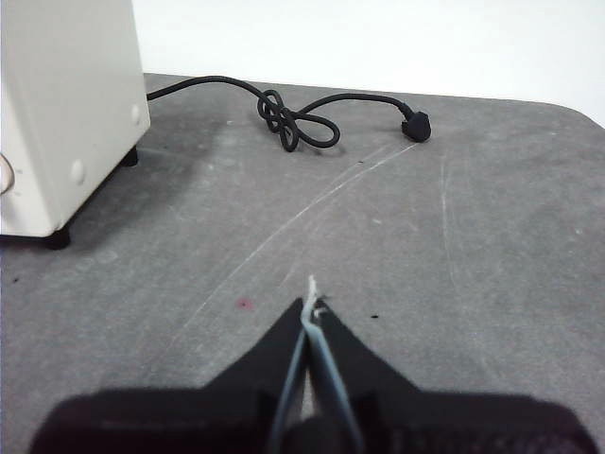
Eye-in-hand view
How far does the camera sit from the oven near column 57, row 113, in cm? 28.2 centimeters
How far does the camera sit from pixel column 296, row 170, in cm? 46.3 centimeters
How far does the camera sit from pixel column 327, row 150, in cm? 51.1 centimeters
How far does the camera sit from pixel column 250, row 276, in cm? 31.6 centimeters
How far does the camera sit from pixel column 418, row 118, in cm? 53.9 centimeters
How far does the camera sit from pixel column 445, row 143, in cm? 55.4 centimeters
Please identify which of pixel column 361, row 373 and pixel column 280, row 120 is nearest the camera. pixel column 361, row 373
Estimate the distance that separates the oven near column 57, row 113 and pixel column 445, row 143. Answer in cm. 43.9 centimeters
